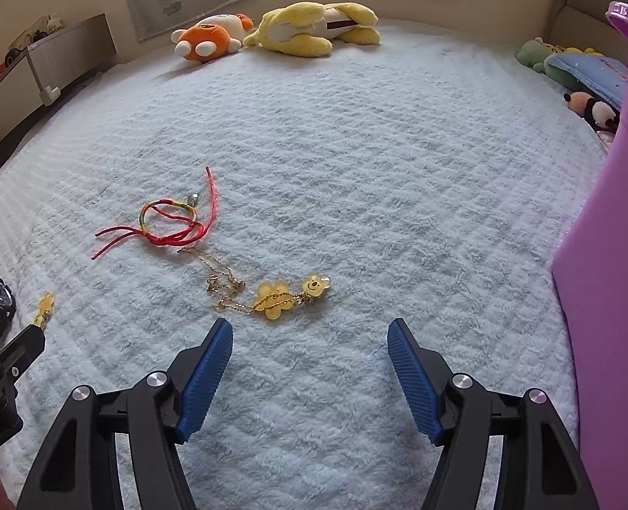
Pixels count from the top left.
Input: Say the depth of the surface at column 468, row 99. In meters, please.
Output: Approx. 0.288 m.
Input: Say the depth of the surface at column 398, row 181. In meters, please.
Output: Approx. 0.190 m.
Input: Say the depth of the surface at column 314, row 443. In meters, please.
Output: Approx. 0.101 m.
